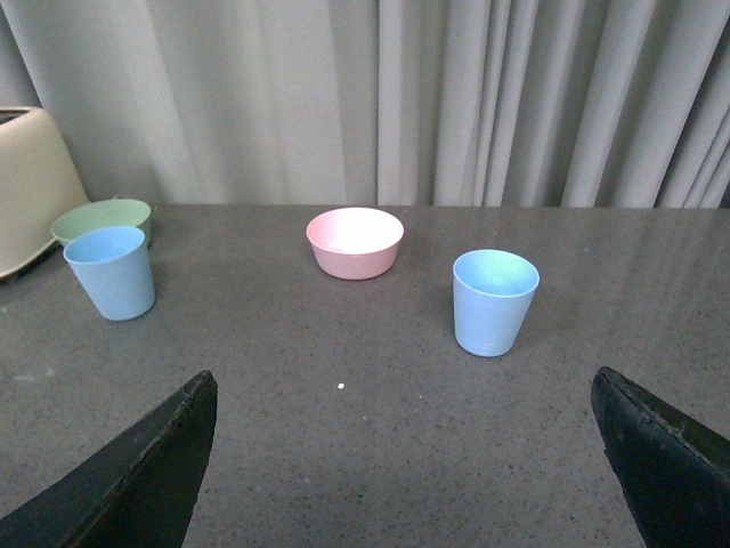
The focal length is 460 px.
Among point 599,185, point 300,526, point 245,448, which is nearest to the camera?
point 300,526

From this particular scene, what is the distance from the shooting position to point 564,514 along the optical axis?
1.022ft

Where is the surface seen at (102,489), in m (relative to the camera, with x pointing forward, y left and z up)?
(0.065, 0.038, -0.030)

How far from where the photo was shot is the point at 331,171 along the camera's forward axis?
2.305 feet

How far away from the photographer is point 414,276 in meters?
0.560

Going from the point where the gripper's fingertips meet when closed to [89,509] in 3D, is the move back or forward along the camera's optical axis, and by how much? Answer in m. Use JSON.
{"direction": "back", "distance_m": 0.039}

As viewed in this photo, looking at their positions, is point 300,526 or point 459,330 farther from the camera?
point 459,330

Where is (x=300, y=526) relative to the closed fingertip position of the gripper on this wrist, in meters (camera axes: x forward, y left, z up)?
(0.205, 0.052, -0.145)

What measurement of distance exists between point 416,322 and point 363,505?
21.1 cm

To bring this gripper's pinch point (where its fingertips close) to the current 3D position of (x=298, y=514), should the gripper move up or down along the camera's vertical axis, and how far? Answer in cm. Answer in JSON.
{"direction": "down", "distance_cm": 14.0}

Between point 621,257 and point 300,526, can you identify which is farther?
point 621,257

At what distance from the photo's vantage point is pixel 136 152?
2.401 ft

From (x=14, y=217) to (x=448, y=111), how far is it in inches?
22.99

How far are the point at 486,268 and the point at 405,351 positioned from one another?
0.114m

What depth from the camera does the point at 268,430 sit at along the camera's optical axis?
1.213 feet

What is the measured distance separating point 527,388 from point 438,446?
0.350 feet

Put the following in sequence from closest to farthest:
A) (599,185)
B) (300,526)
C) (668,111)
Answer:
(300,526) → (668,111) → (599,185)

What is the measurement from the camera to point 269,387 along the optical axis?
1.341 feet

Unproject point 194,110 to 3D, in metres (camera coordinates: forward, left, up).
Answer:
(0.659, 0.249, 0.247)

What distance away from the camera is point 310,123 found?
659 mm

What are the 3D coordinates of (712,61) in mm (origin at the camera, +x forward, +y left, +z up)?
(579, -446, 281)

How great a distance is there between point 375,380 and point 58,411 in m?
0.276

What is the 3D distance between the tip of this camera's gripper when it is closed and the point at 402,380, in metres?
0.325

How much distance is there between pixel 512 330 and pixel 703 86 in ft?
1.546

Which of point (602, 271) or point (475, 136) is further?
point (475, 136)

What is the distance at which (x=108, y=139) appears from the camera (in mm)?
721

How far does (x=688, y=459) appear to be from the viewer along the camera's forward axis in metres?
0.074
